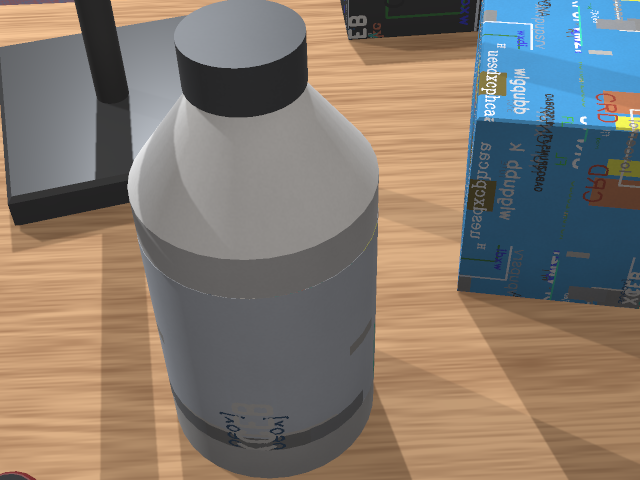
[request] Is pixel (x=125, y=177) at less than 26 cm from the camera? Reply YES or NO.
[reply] NO
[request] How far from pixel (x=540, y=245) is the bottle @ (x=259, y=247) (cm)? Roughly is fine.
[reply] around 13 cm
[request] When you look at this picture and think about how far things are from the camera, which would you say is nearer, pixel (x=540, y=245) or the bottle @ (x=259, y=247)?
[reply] the bottle @ (x=259, y=247)
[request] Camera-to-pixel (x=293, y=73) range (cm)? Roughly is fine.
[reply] around 21 cm
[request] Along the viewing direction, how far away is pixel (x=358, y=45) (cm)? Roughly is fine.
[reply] around 45 cm
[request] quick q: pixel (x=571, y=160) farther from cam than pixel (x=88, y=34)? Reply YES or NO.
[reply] NO
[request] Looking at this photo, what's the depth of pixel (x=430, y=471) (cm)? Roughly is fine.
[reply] around 28 cm
